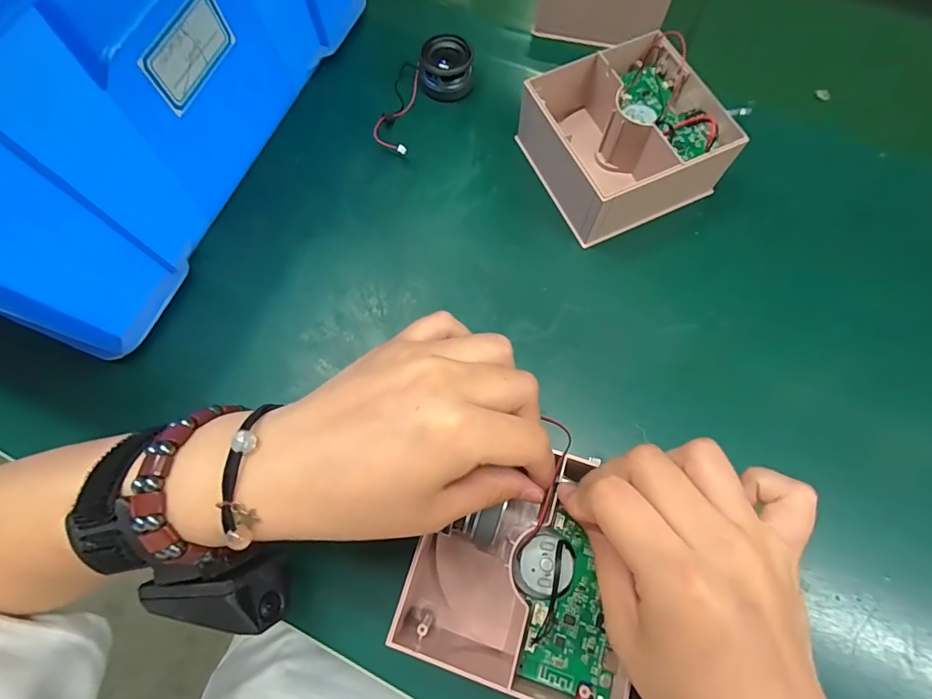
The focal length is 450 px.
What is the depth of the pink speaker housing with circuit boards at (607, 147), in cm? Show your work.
Endpoints: (536, 174), (715, 95)
Physical span ≈ 12.9 cm
Span in the image = √((715 − 536)² + (174 − 95)²) = 196 px
Distance = focal length × physical span / span in the image = 450 × 12.9 / 196 = 29.6 cm
